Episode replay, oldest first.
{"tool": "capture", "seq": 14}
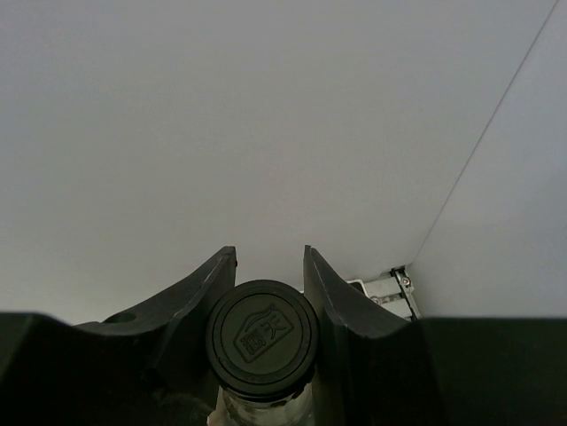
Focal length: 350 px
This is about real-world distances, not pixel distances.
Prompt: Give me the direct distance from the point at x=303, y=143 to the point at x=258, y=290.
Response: Just about 15.8 cm.

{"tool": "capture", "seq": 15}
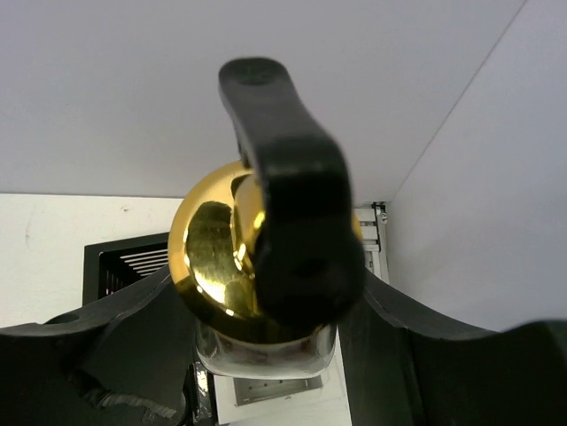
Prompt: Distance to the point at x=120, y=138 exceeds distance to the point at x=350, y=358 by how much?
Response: The point at x=120, y=138 is farther by 29.1 cm.

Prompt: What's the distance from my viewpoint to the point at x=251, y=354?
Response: It's 10.3 cm away.

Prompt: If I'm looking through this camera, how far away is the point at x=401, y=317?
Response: I'd estimate 7.8 cm.

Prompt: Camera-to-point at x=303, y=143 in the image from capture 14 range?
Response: Somewhere near 23.4 cm.

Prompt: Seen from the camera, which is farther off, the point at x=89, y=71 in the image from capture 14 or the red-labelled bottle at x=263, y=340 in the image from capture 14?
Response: It's the point at x=89, y=71 in the image from capture 14.

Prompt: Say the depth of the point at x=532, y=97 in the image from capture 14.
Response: Approximately 21.9 cm.

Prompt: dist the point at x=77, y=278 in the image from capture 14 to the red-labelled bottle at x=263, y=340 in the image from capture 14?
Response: Just about 26.9 cm.

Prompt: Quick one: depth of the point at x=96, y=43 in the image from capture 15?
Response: About 28.6 cm from the camera.

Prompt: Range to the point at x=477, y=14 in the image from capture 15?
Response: Somewhere near 26.0 cm.

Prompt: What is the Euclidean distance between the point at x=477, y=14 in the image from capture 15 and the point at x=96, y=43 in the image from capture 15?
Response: Somewhere around 30.4 cm.

